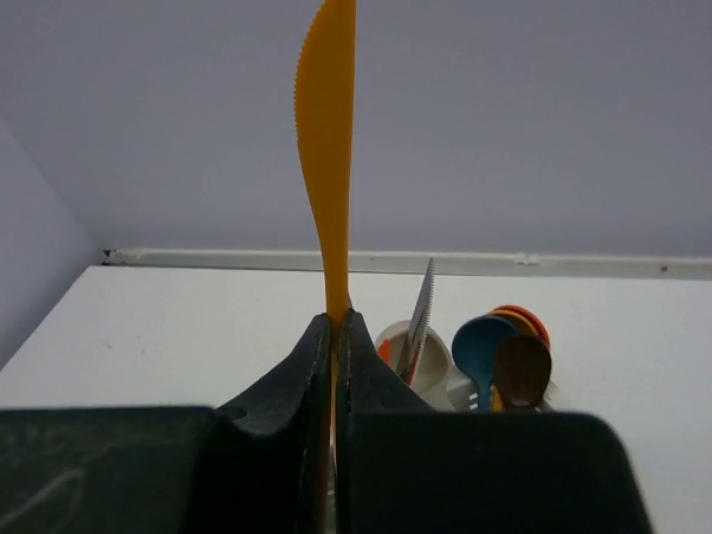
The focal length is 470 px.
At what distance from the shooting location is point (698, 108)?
40.1 centimetres

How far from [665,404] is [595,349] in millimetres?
69

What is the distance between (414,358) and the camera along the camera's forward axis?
25.4cm

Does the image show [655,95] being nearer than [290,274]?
Yes

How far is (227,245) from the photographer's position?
0.665 metres

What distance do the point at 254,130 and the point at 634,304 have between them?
43.5cm

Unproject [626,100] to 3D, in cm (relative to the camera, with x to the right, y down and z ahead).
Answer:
(23.9, -14.8, 40.9)

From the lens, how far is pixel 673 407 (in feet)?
1.246

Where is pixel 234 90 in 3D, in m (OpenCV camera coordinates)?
(-0.126, -0.184, 0.484)

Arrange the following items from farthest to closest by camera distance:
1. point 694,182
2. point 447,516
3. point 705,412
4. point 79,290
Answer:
point 79,290, point 694,182, point 705,412, point 447,516

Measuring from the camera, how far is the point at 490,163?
19.08 inches

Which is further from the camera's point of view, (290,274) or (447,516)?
(290,274)

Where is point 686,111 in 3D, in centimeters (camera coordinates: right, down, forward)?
(29.0, -13.6, 40.6)

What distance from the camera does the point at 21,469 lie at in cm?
3.1

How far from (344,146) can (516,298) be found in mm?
419

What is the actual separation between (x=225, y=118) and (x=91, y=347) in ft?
1.041

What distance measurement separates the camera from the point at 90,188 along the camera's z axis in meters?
0.641

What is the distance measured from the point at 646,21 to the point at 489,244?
0.267 meters

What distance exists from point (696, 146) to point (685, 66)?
8.1cm

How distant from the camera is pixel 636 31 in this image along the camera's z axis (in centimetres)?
37.0

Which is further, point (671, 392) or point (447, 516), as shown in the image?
point (671, 392)

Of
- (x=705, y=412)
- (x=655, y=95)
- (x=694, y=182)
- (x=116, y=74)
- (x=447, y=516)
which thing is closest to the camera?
(x=447, y=516)

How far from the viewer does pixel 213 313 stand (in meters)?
0.563
